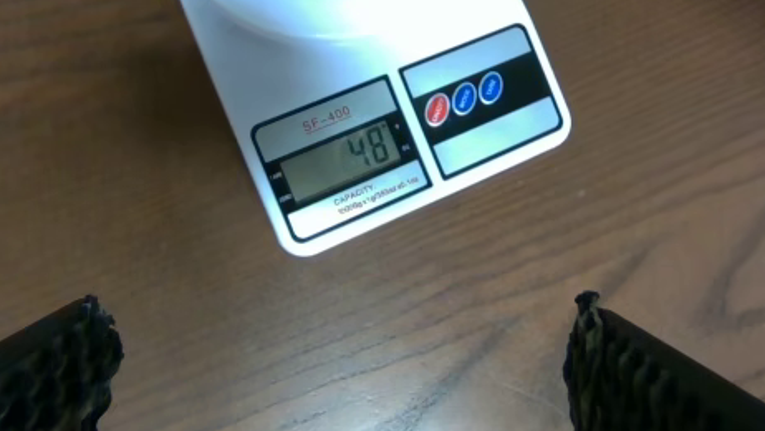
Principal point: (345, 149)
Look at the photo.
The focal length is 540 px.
Q: Give the display's coordinates in the camera frame, in inches, with axes x forward, y left, z up.
A: (9.5, -0.2, -0.1)
